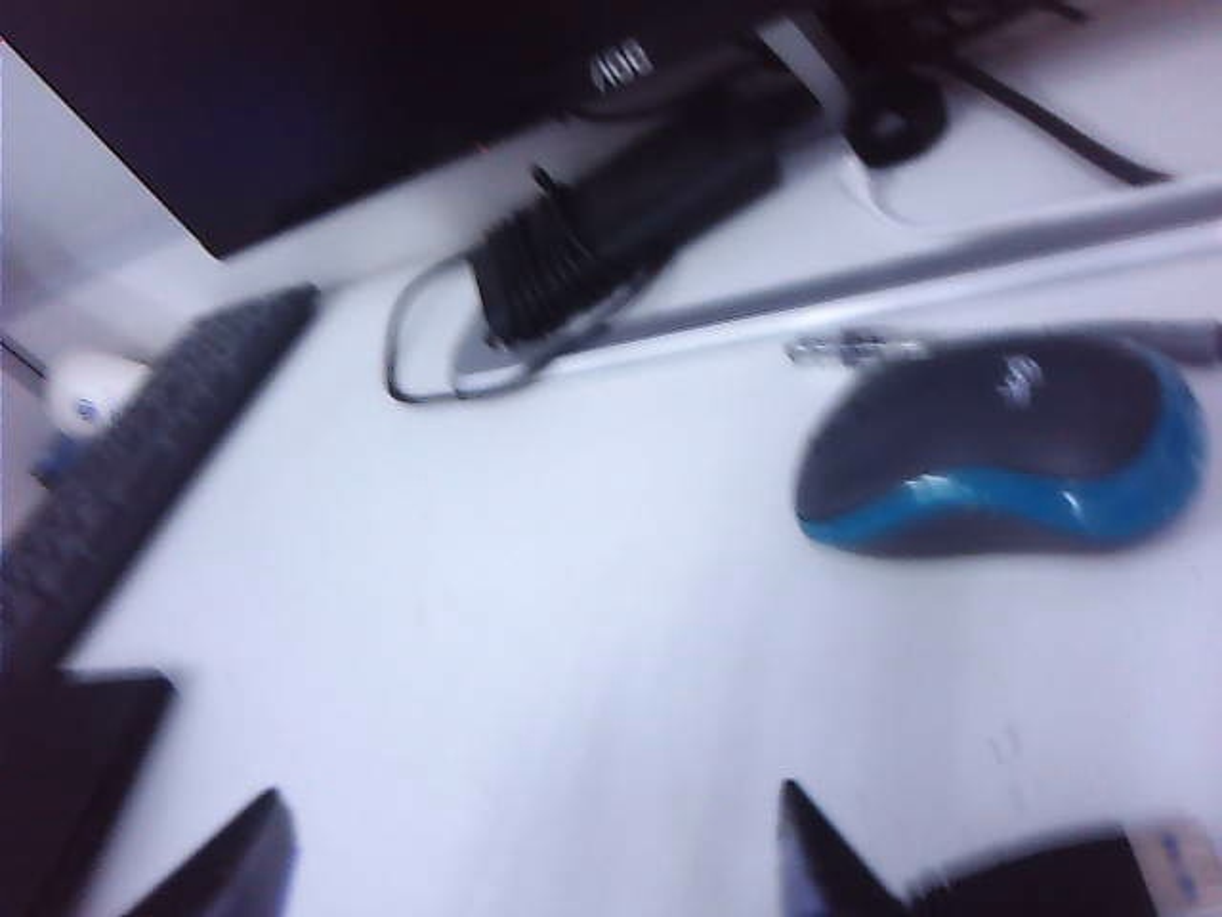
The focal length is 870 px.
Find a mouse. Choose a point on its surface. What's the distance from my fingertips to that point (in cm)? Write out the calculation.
Where the fingertips would meet: pixel (540, 793), depth ≈ 9.6 cm
Mouse: pixel (1041, 440), depth ≈ 19.4 cm
Forward = object depth − fingertip depth = 19.4 − 9.6 = 9.8 cm
Right of the fingertips ≈ 10.2 cm
Down from the fingertips ≈ -4.1 cm
Straight-line distance = √(forward² + right² + down²) = √(9.8² + 10.2² + (-4.1)²) = 14.7 cm
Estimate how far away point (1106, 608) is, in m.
0.195
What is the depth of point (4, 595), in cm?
48.1
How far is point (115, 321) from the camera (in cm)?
70.5
